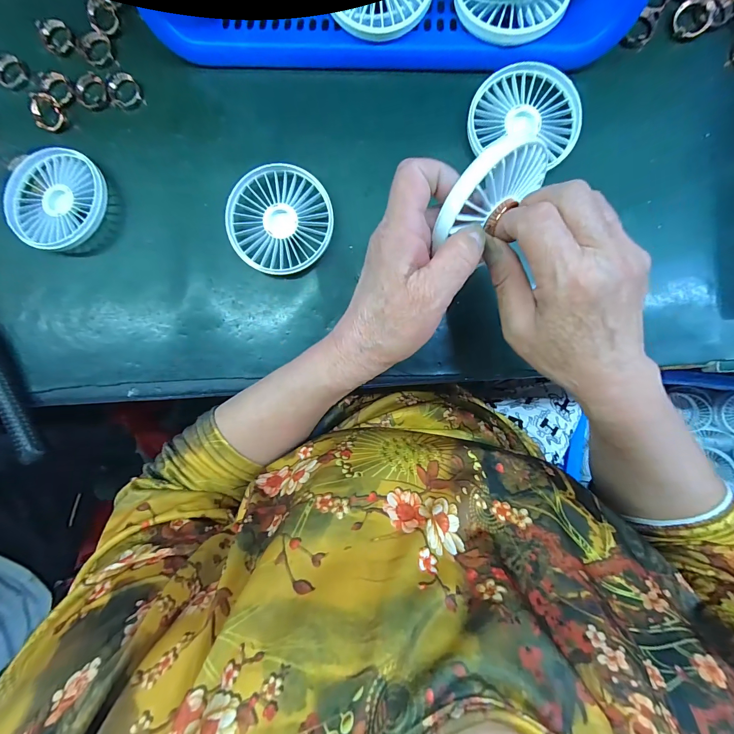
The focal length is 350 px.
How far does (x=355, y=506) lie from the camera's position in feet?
0.63

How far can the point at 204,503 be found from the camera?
0.23 m

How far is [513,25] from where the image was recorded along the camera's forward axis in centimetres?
26.8

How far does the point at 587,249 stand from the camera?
17.5cm

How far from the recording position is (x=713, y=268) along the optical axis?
0.29m

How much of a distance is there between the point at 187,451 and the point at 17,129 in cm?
35.2

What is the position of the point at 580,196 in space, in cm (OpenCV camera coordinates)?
(10.8, -8.6, 17.6)

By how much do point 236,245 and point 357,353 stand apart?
0.557 feet

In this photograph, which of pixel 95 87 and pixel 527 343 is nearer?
pixel 527 343

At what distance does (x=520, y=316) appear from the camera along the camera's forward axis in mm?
204

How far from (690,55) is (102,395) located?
575 millimetres

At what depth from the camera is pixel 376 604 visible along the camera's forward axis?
150 mm

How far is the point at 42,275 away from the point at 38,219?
0.164 feet

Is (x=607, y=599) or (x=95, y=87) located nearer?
(x=607, y=599)

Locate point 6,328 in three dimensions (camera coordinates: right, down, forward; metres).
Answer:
(-0.333, -0.036, 0.322)

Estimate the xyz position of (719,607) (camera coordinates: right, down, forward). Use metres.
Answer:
(0.207, 0.141, 0.205)

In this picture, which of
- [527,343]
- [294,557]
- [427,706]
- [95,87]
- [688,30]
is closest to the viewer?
[427,706]

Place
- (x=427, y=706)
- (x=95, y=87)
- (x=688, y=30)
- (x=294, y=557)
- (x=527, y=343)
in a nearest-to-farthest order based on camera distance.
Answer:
(x=427, y=706), (x=294, y=557), (x=527, y=343), (x=688, y=30), (x=95, y=87)

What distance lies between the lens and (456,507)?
0.648ft

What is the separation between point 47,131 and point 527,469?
0.50m

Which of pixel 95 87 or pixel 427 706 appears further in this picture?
pixel 95 87

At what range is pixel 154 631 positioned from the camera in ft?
0.47

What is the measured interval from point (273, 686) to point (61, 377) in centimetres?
33.6
